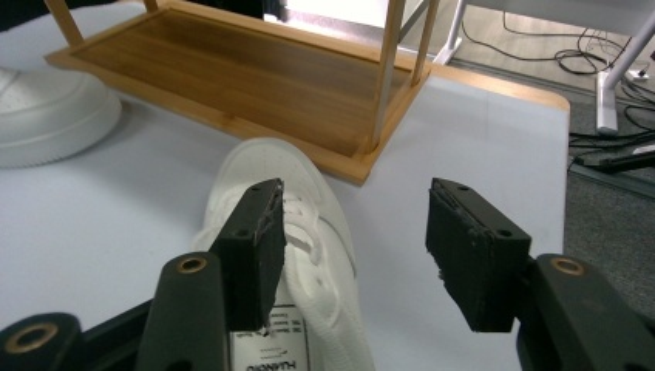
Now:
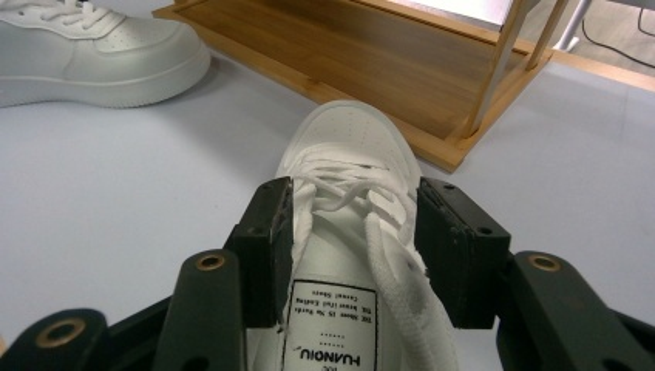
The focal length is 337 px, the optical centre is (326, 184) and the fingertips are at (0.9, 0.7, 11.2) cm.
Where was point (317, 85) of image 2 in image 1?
[233, 120]
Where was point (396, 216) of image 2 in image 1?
[308, 240]
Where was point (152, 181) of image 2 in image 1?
[77, 239]
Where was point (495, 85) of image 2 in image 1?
[386, 103]
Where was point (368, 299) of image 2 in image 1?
[295, 313]
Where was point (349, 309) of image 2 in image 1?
[281, 325]
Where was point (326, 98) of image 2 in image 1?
[243, 132]
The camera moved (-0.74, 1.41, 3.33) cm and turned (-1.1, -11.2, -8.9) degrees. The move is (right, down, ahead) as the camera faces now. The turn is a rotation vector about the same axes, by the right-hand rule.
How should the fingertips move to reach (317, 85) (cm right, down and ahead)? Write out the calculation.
Match in image 1: (233, 120)
Lens distortion: small
Without the rotation = (233, 120) rotated by (1.1, 11.2, 8.9) degrees = (312, 107)
Disparity in y = 107 − 85 = 22 px
Pixels from centre = 107 − 184 = -77 px
Depth = (focal length × move down − pixels from centre × move ahead) / disparity = (337 × 1.41 − (-77) × 3.33) / 22 = (475.17 − (-256.41)) / 22 = 731.58 / 22 = 33.3 cm
Right of the camera = (x − centre x) × depth / focal length = (317 − 326) × 33.3 / 337 = -0.9 cm
Down from the camera = (y − centre y) × depth / focal length = (85 − 184) × 33.3 / 337 = -9.8 cm
From the fingertips = (right, down, depth) − fingertips = (-0.9, -9.8, 33.3) − (0.9, 0.7, 11.2) = (-1.8, -10.5, 22.1) cm
Would the fingertips close on that exact spot? no
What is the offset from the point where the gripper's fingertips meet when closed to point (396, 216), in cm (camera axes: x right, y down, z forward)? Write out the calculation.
Match in image 1: (308, 240)
Lens distortion: small
Without the rotation = (308, 240) rotated by (1.1, 11.2, 8.9) degrees = (366, 235)
Disparity in x = 366 − 396 = -30 px
Pixels from centre = 366 − 326 = 40 px
Depth = (focal length × move right − pixels from centre × move ahead) / disparity = (337 × (-0.74) − 40 × 3.33) / (-30) = (-249.38 − 133.2) / (-30) = -382.58 / (-30) = 12.8 cm
Right of the camera = (x − centre x) × depth / focal length = (396 − 326) × 12.8 / 337 = 2.7 cm
Down from the camera = (y − centre y) × depth / focal length = (216 − 184) × 12.8 / 337 = 1.2 cm
From the fingertips = (right, down, depth) − fingertips = (2.7, 1.2, 12.8) − (0.9, 0.7, 11.2) = (1.8, 0.5, 1.6) cm
Would the fingertips close on that exact spot? maybe
